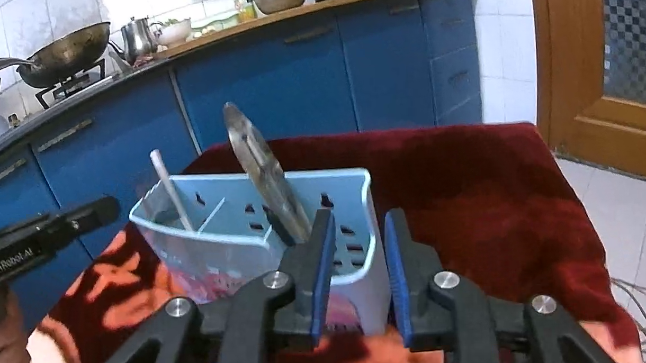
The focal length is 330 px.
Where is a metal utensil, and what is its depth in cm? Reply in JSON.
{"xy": [260, 164], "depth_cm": 21.3}
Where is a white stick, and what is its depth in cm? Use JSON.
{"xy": [158, 162], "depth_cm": 24.8}
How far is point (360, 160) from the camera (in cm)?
43.9
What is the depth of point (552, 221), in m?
0.244
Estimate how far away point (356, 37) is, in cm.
93.5
